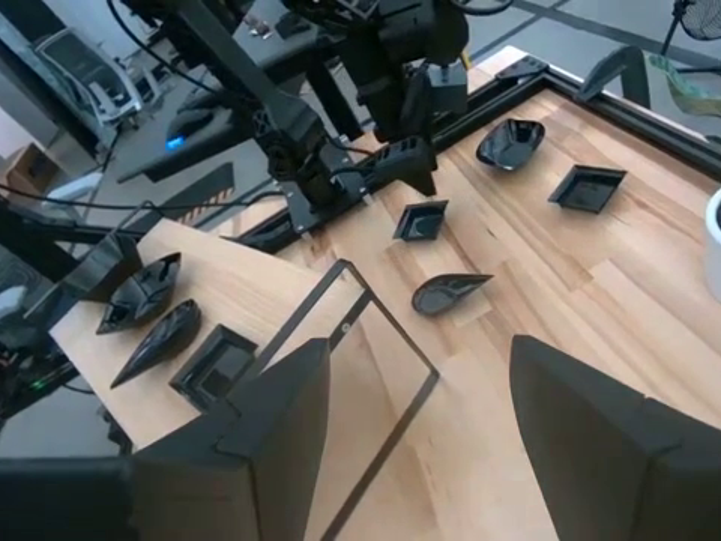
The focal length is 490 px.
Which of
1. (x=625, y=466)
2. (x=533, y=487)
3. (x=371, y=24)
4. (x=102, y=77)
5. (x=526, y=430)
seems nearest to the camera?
(x=625, y=466)

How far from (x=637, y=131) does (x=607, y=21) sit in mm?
2301

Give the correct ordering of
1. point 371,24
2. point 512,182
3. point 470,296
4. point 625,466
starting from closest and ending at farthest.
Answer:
point 625,466, point 371,24, point 470,296, point 512,182

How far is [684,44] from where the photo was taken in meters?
1.899

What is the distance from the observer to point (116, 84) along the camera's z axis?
3.728 metres

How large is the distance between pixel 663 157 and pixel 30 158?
16.415ft

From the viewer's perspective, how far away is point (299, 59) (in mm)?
950

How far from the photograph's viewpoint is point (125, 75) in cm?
356.8

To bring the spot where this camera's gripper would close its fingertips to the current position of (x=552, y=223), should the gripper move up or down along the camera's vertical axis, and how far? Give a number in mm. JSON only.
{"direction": "up", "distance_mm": 72}

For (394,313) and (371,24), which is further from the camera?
(394,313)

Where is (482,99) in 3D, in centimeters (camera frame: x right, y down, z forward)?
(18.8, -26.1, 73.9)

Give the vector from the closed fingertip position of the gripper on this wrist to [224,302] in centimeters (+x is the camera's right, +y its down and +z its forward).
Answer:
(-13.9, 1.1, 34.5)

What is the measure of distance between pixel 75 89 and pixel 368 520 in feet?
13.865

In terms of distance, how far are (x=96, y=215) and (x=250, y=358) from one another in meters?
0.470

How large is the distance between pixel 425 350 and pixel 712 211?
0.906 feet

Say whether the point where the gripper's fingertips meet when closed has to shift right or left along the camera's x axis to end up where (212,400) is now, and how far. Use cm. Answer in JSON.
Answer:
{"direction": "left", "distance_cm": 12.2}

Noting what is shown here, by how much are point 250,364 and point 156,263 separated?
0.220 metres

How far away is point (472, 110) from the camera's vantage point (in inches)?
29.27

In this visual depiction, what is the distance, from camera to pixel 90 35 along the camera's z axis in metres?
3.648

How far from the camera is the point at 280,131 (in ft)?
2.025

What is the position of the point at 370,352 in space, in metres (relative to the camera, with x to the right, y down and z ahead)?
(0.011, 0.089, 0.531)

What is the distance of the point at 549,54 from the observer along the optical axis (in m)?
2.431

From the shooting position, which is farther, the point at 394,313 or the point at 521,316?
the point at 394,313

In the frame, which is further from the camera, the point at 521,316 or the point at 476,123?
the point at 476,123

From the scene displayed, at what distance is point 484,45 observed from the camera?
2835 mm

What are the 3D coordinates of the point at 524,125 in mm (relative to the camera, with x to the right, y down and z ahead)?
(214, -188, 624)

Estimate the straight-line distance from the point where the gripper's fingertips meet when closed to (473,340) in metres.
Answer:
0.385
